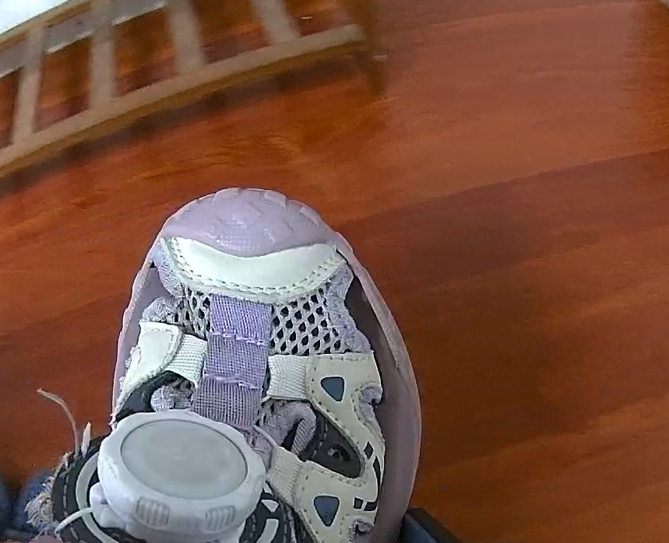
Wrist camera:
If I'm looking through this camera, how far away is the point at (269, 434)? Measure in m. 0.111
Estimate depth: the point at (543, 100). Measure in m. 0.416
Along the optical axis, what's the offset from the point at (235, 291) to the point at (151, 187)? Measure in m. 0.289
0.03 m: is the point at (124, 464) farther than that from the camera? yes
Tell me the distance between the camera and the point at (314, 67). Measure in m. 0.461
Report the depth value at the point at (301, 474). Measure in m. 0.107
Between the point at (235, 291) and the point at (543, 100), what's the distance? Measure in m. 0.370
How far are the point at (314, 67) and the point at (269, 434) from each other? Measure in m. 0.403
